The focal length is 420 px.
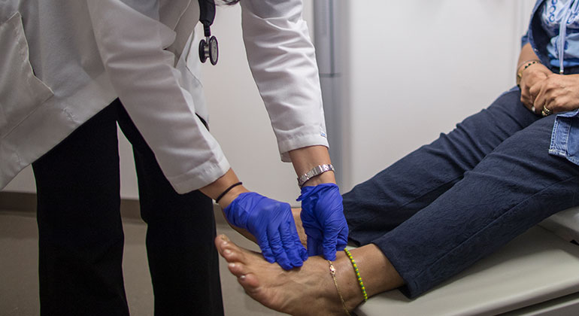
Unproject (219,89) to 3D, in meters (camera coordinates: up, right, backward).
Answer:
(0.29, -0.29, -1.79)

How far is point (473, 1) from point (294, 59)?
113 centimetres

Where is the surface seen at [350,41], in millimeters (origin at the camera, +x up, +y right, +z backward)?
(456, 237, -1664)

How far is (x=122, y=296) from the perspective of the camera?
2.83ft

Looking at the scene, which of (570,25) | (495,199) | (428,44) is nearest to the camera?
(495,199)

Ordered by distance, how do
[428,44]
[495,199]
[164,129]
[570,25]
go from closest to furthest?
[164,129]
[495,199]
[570,25]
[428,44]

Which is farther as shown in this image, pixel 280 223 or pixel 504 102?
pixel 504 102

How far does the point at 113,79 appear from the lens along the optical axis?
67 cm

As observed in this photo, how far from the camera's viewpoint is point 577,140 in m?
0.86

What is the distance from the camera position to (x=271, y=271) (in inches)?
30.5

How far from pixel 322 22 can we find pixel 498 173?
3.09 ft

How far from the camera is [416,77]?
1.71 m

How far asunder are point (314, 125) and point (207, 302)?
493 millimetres

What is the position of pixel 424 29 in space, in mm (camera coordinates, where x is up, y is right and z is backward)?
(500, 527, -1655)

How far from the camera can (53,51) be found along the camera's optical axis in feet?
2.32

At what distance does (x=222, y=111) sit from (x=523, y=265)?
51.4 inches

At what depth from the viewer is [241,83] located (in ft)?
5.78

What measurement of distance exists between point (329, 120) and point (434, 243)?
36.4 inches

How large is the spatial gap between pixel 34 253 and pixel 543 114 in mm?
1922

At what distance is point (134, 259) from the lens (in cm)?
174

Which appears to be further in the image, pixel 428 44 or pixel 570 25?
pixel 428 44

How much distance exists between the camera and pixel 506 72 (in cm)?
175

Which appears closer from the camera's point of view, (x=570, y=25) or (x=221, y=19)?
(x=570, y=25)
